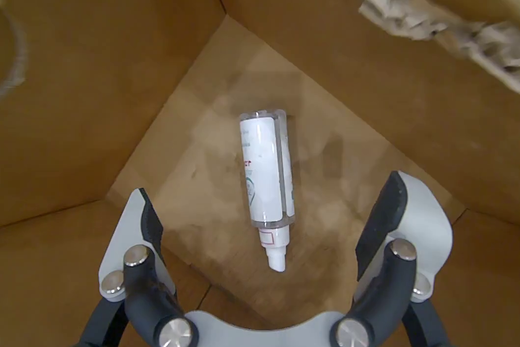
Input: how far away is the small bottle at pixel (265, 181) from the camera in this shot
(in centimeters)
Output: 19.2cm.
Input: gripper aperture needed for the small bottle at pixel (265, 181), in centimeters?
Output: Around 3.8cm across.
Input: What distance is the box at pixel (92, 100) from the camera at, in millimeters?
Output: Roughly 153mm.
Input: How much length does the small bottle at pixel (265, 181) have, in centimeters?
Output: I make the small bottle at pixel (265, 181) about 13.8cm.
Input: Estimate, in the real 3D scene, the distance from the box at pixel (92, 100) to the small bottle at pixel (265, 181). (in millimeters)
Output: I get 133mm.
